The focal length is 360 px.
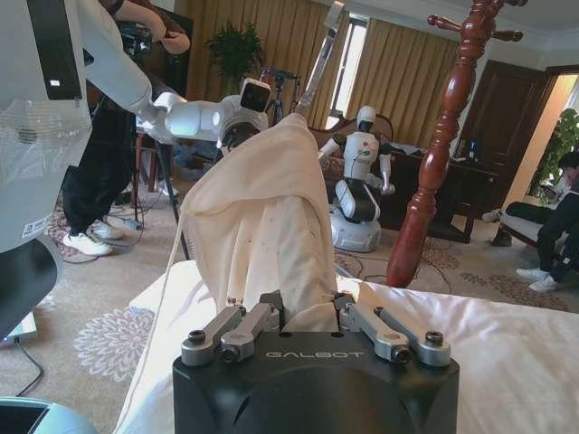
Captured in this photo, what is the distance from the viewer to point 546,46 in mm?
4543

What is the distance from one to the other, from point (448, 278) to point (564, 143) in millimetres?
3768

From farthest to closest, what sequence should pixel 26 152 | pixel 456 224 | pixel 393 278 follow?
1. pixel 456 224
2. pixel 393 278
3. pixel 26 152

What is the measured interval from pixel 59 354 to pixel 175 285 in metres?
0.82

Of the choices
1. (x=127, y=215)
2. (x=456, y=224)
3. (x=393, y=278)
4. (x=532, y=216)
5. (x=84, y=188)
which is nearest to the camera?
(x=393, y=278)

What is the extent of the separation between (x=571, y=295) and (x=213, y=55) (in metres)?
4.78

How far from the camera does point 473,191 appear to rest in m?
3.66

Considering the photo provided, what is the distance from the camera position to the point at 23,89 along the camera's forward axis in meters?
0.36

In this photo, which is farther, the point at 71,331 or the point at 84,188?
the point at 84,188

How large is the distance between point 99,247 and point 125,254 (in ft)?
0.48

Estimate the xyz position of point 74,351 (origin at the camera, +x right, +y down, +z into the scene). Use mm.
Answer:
(-794, 495, 1322)

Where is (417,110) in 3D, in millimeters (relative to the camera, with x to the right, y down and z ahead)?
(1956, -1623, 5215)

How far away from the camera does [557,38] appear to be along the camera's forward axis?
441.6cm

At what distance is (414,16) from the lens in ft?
14.03

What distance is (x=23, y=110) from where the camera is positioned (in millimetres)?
363

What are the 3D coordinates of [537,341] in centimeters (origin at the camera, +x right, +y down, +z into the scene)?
(63.4, 30.5, 88.0)

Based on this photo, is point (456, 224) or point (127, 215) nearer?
point (127, 215)

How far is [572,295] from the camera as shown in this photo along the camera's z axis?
9.866ft

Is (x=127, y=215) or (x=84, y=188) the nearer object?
(x=84, y=188)

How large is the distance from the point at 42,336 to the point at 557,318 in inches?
70.02

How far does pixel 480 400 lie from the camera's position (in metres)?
0.65

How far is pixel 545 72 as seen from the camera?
14.617ft

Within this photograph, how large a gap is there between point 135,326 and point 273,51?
4.42 metres
